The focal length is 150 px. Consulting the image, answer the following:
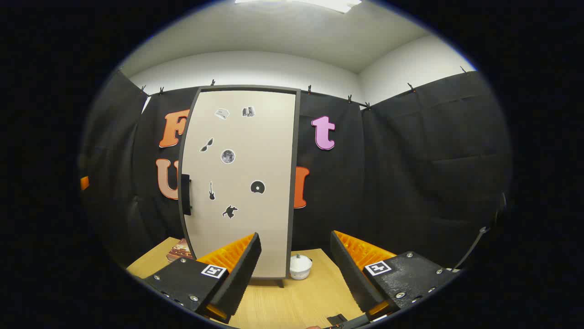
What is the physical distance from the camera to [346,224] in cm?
107.4

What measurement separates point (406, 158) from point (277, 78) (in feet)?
4.927

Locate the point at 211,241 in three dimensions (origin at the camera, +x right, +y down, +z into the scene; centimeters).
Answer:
(-28.6, 29.3, 39.2)

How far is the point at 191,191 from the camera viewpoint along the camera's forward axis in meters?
0.388

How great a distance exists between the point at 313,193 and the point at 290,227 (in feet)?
2.073

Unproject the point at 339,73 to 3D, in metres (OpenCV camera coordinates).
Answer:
(0.648, -1.477, 1.543)

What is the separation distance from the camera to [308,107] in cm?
110.7

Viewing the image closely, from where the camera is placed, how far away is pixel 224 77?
117.5cm

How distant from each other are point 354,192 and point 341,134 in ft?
1.808

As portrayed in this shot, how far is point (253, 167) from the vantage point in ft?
1.406

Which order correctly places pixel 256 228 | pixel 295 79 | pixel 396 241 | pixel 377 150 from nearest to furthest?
pixel 256 228, pixel 396 241, pixel 377 150, pixel 295 79

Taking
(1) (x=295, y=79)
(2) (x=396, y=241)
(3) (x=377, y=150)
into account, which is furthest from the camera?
(1) (x=295, y=79)

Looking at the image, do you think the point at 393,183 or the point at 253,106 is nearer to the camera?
the point at 253,106

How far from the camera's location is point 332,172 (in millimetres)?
1091

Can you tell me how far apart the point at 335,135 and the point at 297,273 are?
3.653ft

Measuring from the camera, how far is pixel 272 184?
435mm

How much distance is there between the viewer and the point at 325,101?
1.154 meters

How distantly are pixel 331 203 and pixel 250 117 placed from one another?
918mm

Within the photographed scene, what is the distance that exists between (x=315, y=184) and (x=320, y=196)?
0.367 ft

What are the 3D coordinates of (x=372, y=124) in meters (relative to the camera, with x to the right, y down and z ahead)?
(0.729, -0.452, 1.128)

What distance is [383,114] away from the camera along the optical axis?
0.996 metres

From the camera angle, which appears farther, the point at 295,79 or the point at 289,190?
the point at 295,79

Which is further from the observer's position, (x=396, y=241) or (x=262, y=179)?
(x=396, y=241)
